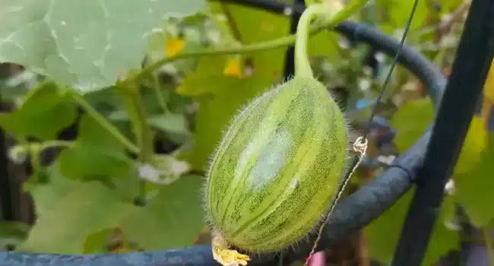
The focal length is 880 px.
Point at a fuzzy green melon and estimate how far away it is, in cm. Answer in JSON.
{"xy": [277, 168], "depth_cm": 37.7}
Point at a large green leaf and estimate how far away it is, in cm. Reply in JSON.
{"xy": [76, 218], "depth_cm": 54.9}
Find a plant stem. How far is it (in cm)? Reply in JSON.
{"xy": [139, 126], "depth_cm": 56.7}
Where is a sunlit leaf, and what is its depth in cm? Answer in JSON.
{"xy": [93, 154], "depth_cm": 61.8}
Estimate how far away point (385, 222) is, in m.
0.565
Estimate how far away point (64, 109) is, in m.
0.669
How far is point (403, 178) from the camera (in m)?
0.429
